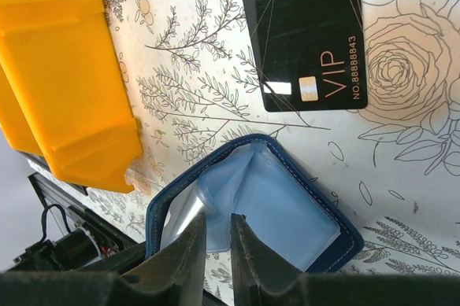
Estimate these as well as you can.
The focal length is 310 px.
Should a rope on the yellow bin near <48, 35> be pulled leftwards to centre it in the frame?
No.
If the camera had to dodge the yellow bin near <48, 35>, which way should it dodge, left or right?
Right.
